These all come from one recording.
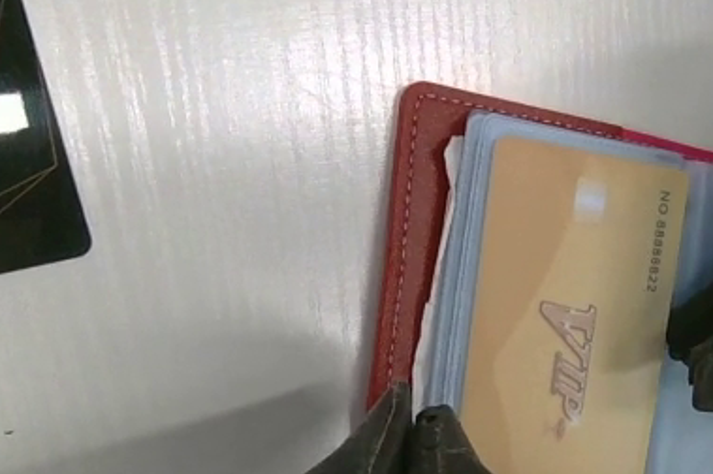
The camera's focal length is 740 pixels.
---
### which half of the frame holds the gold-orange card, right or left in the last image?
right

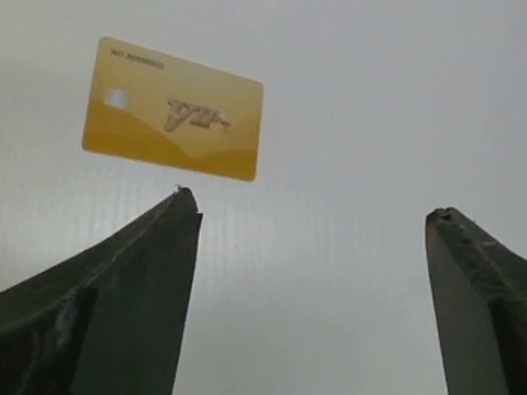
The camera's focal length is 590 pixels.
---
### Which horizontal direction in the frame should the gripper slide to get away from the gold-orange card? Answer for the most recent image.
right

